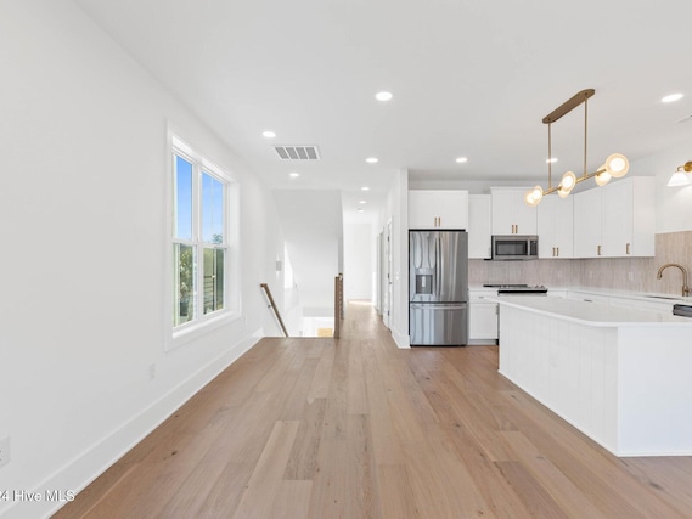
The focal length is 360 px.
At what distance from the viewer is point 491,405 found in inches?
126

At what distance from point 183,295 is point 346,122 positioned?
2.36m

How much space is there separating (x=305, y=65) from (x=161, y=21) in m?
0.91

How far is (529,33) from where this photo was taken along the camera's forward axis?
2.21 m

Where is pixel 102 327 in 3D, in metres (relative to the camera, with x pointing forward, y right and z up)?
(2.27, -1.49, -0.42)

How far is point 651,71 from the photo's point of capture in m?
2.59

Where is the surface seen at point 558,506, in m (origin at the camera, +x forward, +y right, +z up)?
(1.87, 1.11, -1.28)

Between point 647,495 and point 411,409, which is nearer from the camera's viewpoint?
point 647,495

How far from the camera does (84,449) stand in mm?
2110

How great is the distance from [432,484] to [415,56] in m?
2.69

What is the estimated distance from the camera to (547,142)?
4183 millimetres

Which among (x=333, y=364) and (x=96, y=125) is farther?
(x=333, y=364)

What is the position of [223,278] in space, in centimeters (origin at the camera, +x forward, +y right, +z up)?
(477, -159, -25)

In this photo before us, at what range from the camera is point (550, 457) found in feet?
7.65

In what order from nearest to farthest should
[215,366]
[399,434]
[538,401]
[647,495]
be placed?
1. [647,495]
2. [399,434]
3. [538,401]
4. [215,366]

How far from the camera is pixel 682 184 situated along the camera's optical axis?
404 centimetres

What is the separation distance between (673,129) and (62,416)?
18.6 ft

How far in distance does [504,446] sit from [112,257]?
2885 millimetres

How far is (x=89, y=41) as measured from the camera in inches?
85.2

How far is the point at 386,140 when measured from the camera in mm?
4151

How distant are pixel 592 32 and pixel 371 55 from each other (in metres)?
1.35

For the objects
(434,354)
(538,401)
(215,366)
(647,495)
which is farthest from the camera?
(434,354)

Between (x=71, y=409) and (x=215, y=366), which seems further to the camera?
(x=215, y=366)
